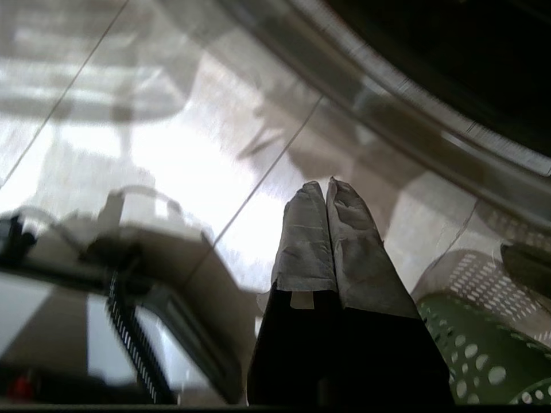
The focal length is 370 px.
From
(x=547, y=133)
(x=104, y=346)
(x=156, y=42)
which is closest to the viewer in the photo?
(x=547, y=133)

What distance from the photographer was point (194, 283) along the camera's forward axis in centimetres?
61.7

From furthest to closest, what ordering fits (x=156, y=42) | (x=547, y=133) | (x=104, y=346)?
(x=156, y=42) → (x=104, y=346) → (x=547, y=133)

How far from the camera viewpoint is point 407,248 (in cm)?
59.2

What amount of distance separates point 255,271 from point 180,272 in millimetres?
122

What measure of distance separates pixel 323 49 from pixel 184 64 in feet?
1.142

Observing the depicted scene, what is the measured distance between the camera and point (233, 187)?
0.586 m

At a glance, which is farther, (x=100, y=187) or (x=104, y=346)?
(x=100, y=187)

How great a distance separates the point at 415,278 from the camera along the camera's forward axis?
60.2cm

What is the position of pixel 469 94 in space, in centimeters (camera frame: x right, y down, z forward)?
(12.5, -7.2, 23.2)

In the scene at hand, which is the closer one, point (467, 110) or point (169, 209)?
point (467, 110)

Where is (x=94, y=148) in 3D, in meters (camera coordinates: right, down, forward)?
(-0.276, -0.089, 0.586)

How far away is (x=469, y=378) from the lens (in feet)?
1.308

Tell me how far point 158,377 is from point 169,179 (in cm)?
29.4

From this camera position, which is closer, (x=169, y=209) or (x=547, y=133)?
(x=547, y=133)

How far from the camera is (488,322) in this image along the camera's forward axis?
469 mm

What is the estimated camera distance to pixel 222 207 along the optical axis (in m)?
0.592

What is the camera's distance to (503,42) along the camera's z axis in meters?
0.228

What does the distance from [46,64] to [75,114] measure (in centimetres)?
8.4

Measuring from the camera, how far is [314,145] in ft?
1.867

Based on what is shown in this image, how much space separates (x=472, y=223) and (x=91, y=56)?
64.3cm

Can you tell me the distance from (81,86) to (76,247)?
9.97 inches

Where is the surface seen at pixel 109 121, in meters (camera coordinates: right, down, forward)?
(-0.250, -0.128, 0.578)
